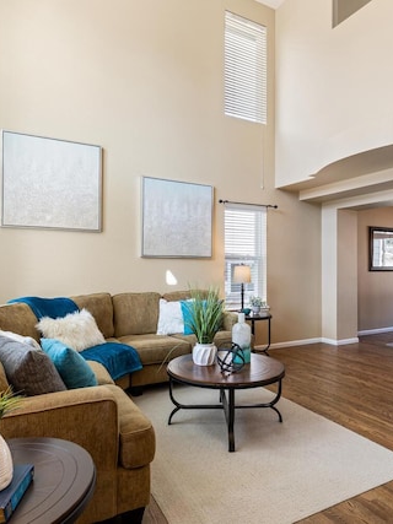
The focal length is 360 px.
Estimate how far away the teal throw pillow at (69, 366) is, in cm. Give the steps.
Edges: (41, 339), (97, 384)
True size ≈ 40.3 cm
Size in the image = √((97 - 41)² + (384 - 339)²) = 72 px
Distance = focal length × true size / size in the image = 360 × 40.3 / 72 = 201.5 cm
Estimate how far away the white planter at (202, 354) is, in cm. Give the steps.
Edges: (191, 354), (216, 354)
True size ≈ 19.2 cm
Size in the image = 216 - 191 = 25 px
Distance = focal length × true size / size in the image = 360 × 19.2 / 25 = 276.5 cm
